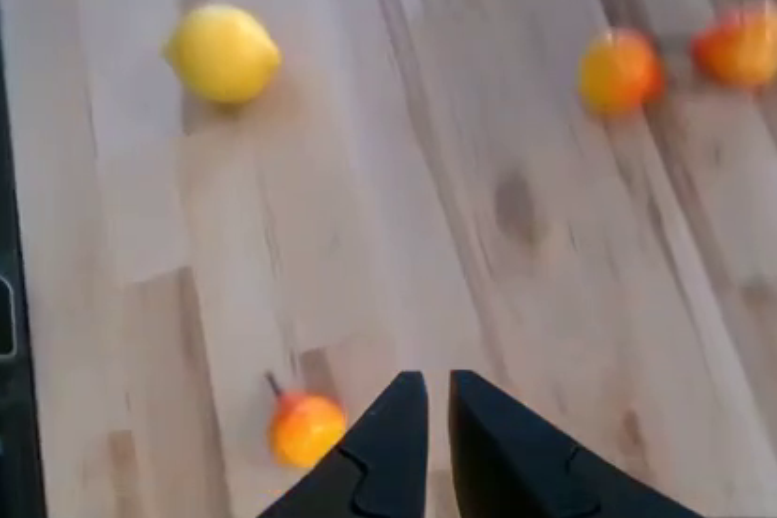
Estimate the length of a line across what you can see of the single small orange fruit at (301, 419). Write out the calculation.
Real size ~ 3.1 cm
Opposite edges: (271, 421), (346, 417)
Apparent size = sqrt((346 - 271)**2 + (421 - 417)**2) = 75 px
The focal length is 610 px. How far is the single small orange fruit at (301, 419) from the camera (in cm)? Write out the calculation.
Distance = focal length * real size / apparent size = 610 * 3.1 / 75 = 25.2 cm
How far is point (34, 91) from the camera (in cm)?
34.0
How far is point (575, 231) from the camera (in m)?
0.26
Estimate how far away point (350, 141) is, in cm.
29.2
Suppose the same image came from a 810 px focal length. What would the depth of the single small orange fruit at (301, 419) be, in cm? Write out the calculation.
Distance = focal length * real size / apparent size = 810 * 3.1 / 75 = 33.5 cm
